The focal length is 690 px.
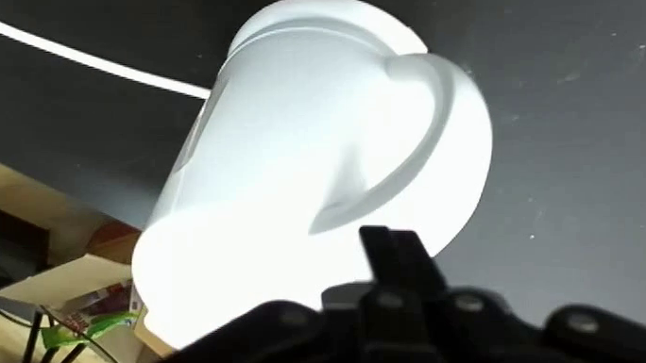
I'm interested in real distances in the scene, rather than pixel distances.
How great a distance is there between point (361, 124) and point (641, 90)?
17.8cm

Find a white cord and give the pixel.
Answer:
[64, 52]

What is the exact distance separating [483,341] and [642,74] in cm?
32.7

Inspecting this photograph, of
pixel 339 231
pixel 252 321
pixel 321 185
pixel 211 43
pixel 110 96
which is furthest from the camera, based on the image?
pixel 110 96

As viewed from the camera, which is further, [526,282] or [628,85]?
[526,282]

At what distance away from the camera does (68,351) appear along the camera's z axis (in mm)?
2383

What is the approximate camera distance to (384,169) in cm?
31.4

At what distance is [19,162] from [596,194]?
452 millimetres

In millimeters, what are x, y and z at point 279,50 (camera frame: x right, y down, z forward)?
(-24, -69, 366)

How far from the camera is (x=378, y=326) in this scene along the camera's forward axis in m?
0.12

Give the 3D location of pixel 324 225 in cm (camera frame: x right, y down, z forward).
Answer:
(0.0, 1.8, 28.1)

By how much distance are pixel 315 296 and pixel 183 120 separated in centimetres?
24.7

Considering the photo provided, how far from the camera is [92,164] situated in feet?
1.83

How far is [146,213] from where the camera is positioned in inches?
23.14

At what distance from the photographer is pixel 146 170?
1.793 feet

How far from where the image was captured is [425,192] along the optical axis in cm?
27.4

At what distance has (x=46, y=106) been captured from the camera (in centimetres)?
52.0

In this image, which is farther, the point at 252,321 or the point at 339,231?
the point at 339,231
